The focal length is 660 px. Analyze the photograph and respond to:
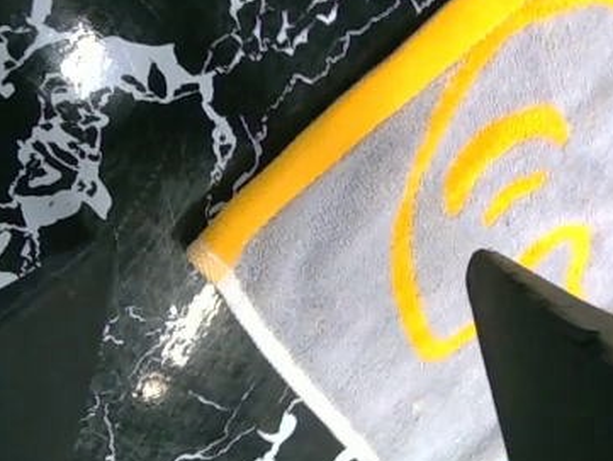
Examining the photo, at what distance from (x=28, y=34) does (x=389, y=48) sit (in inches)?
3.57

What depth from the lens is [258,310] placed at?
186 millimetres

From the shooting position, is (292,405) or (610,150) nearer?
(292,405)

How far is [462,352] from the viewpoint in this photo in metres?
0.240

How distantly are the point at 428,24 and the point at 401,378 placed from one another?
4.67 inches

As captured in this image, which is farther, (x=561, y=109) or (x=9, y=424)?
(x=561, y=109)

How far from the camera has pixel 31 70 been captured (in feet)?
0.440

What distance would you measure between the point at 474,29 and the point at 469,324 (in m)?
0.104

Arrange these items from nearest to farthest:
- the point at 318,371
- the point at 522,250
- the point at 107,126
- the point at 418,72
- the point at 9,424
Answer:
the point at 9,424 → the point at 107,126 → the point at 418,72 → the point at 318,371 → the point at 522,250

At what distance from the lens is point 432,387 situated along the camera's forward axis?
0.789 feet

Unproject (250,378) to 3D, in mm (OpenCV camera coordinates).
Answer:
(-17, 43, 198)

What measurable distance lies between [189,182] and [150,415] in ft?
0.225

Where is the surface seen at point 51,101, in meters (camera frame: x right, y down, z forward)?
(-0.054, -0.028, 0.138)

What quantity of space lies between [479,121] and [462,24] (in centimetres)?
3.2

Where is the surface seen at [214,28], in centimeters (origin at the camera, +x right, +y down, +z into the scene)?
(-2.1, -4.6, 14.9)

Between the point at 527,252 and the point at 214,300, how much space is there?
4.61 inches

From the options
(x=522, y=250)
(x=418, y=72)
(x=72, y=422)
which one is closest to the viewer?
(x=72, y=422)

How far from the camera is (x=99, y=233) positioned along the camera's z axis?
0.514 feet

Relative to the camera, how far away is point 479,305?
145 mm

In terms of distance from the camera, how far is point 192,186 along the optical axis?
0.535 feet

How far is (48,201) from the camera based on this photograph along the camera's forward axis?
14.7 centimetres

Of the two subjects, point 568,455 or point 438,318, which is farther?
point 438,318

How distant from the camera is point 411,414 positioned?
0.241 meters
